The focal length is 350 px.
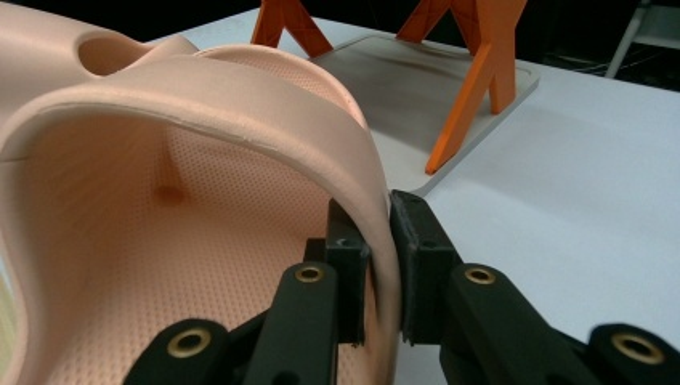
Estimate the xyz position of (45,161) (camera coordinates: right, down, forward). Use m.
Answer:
(-0.076, -0.008, 0.089)

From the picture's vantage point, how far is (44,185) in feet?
0.301

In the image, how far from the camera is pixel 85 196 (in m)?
0.113

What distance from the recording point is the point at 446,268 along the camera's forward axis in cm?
7.4

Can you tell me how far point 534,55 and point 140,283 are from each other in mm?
1763

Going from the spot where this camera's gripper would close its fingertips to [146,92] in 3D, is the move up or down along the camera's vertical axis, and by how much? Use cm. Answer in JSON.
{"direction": "up", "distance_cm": 2.9}

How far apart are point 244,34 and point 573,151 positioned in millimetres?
490

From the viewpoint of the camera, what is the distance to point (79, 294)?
112mm

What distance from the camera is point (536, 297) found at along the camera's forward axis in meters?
0.189

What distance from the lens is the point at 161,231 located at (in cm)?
16.1

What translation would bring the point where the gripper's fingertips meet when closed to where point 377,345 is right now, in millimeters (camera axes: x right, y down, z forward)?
(1, 30, -26)

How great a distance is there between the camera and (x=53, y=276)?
9.9 centimetres

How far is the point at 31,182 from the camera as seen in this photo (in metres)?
0.088

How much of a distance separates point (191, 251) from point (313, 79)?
10.1 cm

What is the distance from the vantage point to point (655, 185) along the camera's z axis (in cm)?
24.8

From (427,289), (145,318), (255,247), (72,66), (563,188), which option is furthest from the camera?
(563,188)

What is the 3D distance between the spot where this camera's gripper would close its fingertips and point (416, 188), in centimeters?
14.0

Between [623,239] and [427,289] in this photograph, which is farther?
[623,239]

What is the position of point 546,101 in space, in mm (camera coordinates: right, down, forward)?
(206, -92, 344)

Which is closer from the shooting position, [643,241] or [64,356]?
[64,356]

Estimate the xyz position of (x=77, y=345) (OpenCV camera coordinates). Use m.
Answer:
(-0.078, 0.046, 0.103)

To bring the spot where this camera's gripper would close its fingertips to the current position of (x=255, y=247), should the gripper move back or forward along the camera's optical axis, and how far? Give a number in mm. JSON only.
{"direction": "forward", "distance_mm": 54}

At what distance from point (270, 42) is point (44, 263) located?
333 mm

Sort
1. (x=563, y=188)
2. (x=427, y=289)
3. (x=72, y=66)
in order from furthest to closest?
(x=563, y=188)
(x=72, y=66)
(x=427, y=289)

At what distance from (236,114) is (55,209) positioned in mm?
68

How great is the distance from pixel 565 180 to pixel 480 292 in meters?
0.242
